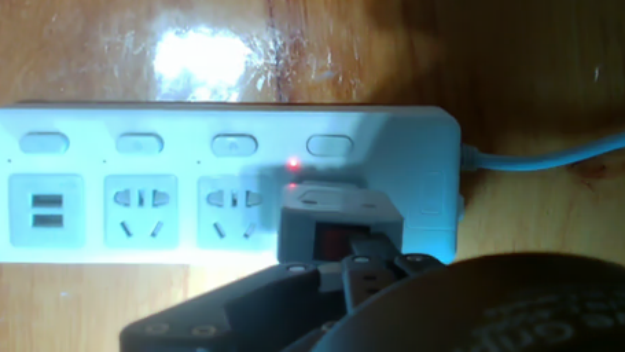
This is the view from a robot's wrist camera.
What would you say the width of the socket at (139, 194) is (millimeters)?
32
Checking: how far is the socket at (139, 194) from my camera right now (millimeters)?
276
